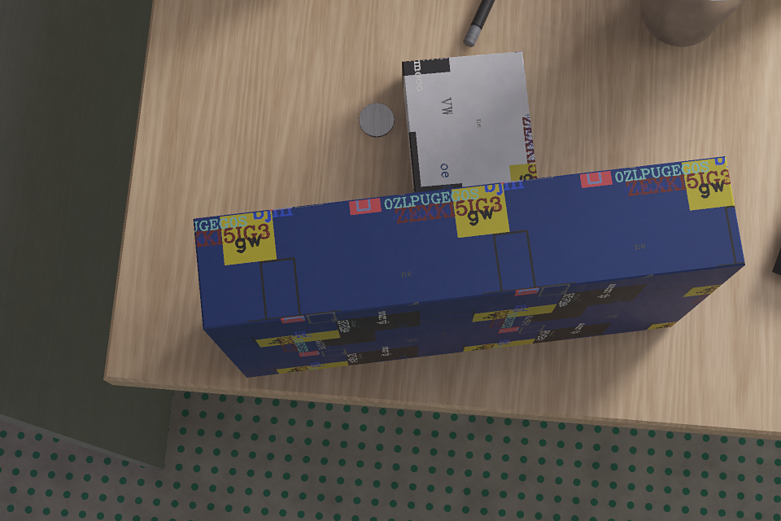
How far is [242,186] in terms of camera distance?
2.721 ft

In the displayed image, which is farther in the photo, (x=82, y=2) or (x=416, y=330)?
(x=82, y=2)

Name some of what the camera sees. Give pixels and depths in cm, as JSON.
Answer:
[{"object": "coin", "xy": [377, 120], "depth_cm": 83.6}]

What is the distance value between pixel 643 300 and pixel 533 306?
0.065m

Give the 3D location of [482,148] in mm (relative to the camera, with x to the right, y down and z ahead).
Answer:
(56, -68, 805)

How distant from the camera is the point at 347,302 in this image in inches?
24.76

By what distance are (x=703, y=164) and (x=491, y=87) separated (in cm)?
20.2

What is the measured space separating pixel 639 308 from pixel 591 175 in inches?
4.38

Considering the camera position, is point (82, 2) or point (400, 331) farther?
point (82, 2)

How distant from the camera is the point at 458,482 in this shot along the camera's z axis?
169.4 cm

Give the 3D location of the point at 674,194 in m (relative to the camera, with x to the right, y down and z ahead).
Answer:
(0.137, -0.032, 0.639)

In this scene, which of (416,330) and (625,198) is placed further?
(416,330)

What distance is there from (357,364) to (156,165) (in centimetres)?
17.9

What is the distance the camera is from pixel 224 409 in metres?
1.716

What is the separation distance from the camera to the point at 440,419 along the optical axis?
171.1cm

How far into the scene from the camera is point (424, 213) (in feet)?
2.093

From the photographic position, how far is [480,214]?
0.637m

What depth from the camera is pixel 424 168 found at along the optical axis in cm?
80.3
